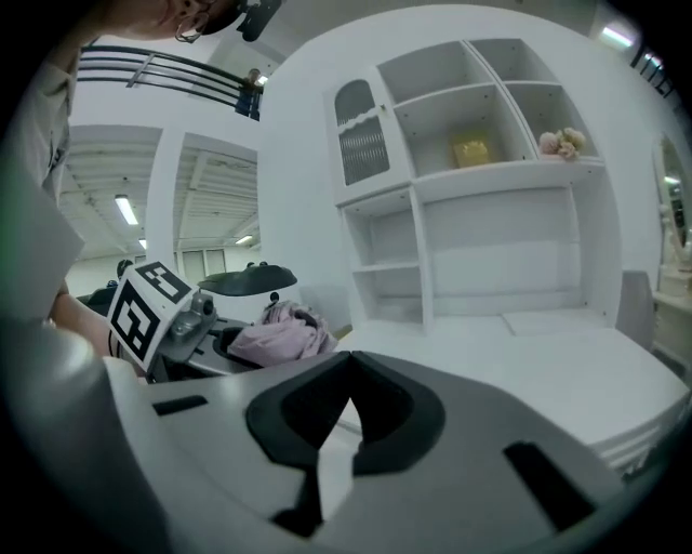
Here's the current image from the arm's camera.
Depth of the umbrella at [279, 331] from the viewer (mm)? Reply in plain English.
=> 121 mm or so.
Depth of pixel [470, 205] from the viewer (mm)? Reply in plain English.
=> 546 mm or so.
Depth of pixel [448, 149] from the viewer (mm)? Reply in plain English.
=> 530 mm or so.
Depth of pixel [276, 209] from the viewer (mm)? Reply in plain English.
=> 1254 mm or so.
